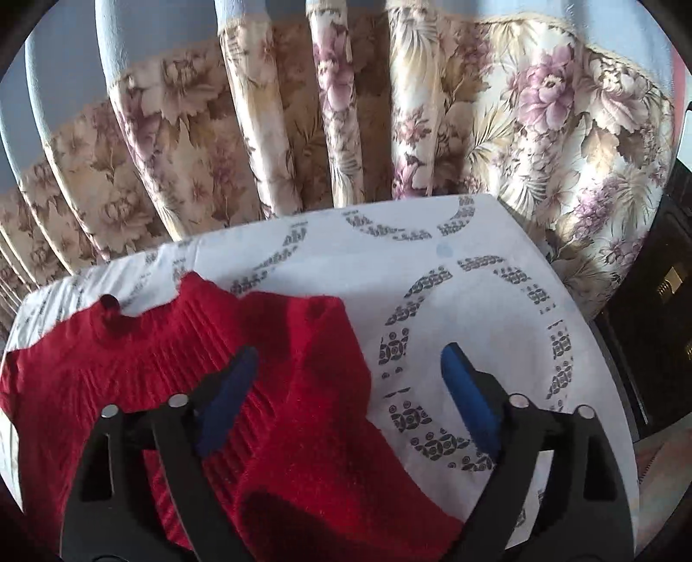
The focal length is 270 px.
How distant is the spot at pixel (155, 340) from the spot at pixel (225, 140) (millimeters)? Roughly is fine. Return JSON. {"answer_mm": 383}
closer to camera: the spot at pixel (527, 110) or the spot at pixel (140, 380)? Return JSON. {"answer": "spot at pixel (140, 380)"}
From the camera's point of view, is the spot at pixel (175, 276) or the spot at pixel (155, 340) farther away? Return JSON. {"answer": "spot at pixel (175, 276)"}
How far would I have to move to get from the spot at pixel (175, 276) to the spot at pixel (425, 57) in a straight line (millimeters)? Roughly is fine. Return JSON. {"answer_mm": 400}
Need depth of the spot at pixel (558, 227) from the camera. Measure in millimeters. Roughly is fine. Return JSON. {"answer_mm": 315}
